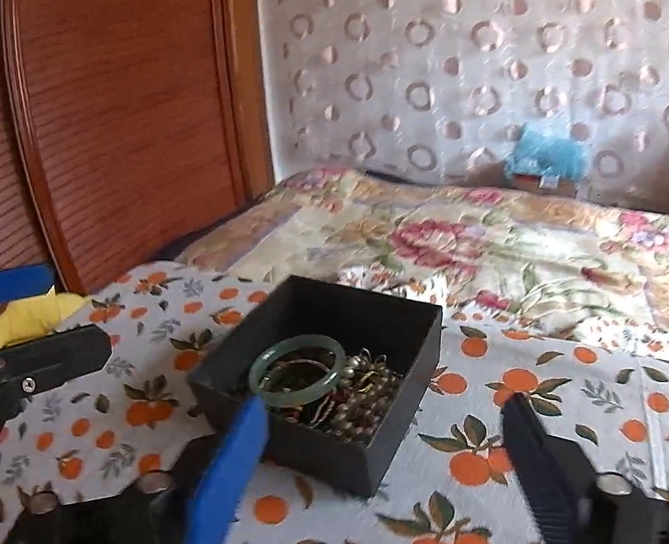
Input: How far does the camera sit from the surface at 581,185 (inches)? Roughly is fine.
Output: About 66 inches
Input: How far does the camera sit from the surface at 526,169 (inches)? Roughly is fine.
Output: About 67 inches
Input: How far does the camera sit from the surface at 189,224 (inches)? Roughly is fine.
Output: About 48 inches
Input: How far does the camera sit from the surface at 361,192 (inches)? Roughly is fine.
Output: About 55 inches
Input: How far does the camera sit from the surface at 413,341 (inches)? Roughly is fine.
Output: About 11 inches
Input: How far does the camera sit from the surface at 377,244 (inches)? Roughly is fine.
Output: About 43 inches
